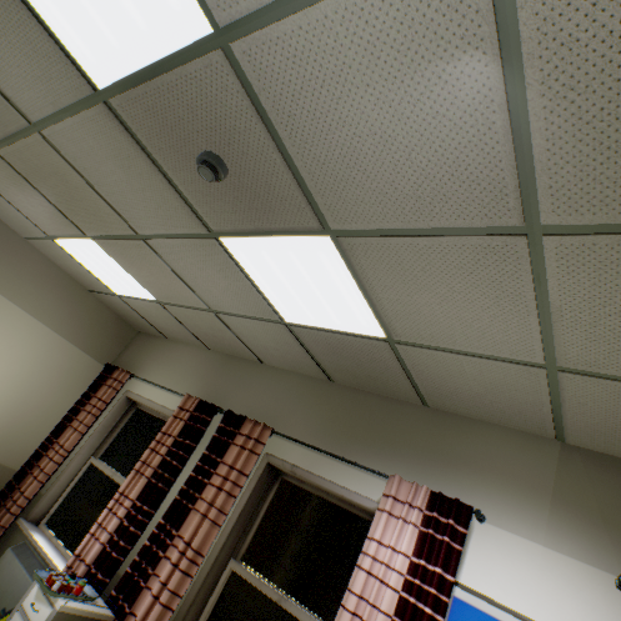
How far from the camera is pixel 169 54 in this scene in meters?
1.69

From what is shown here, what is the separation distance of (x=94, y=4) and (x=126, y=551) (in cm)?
412

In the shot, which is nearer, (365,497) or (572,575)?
(572,575)

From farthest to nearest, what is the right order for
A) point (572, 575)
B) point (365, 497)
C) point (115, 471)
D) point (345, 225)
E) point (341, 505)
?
point (115, 471) → point (341, 505) → point (365, 497) → point (572, 575) → point (345, 225)

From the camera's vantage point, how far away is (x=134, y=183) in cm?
274

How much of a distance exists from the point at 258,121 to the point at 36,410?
560 cm

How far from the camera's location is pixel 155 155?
92.5 inches

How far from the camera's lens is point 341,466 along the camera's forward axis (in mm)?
3460

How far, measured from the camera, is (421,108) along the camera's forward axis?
1.33m

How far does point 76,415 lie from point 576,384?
5.69 meters

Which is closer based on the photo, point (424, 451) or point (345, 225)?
point (345, 225)

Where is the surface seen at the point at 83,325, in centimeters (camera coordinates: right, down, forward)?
(-323, 20, 593)

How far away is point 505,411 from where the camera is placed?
2800 mm

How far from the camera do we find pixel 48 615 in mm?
3043

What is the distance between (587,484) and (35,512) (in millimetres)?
5612

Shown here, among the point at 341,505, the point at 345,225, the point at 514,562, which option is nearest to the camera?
the point at 345,225

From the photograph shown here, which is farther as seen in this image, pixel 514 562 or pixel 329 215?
pixel 514 562

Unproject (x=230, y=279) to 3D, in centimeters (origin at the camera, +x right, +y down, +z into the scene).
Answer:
(-63, -26, 324)

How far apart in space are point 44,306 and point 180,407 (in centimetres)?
254

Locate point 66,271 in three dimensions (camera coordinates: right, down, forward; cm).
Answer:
(-330, -54, 562)

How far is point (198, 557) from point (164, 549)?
35 centimetres

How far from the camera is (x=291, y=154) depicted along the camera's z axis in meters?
1.81

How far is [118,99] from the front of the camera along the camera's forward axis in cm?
210
